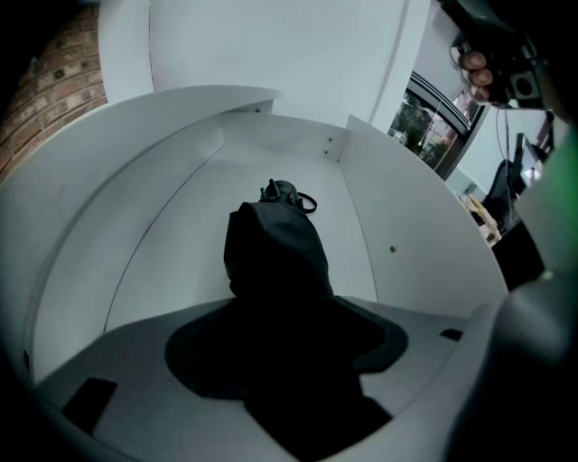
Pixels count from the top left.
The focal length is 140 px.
Along the viewing direction, how far away is pixel (196,146)? No need to be exact. Tell me briefly.
It's roughly 0.20 m from the lens.
Which is the more distant of pixel (374,172) and pixel (354,128)? Tell me briefly.
pixel (354,128)
Estimate the distance that separates pixel (338,282) and pixel (346,154). No need to be exact. Tell me briefly.
It's about 0.26 m.
Quick sanity check: the open white drawer located at (163,235) more than 0.07 m out from the camera? Yes or no?
yes
Estimate the distance from the camera to pixel (346,154). No need to be exact. Tell me briefly.
Roughly 0.26 m from the viewpoint.
Can you measure pixel (196,146) to the open white drawer located at (163,235)? No need to be exact. Tell me briefly.
Estimated: 0.17 m.
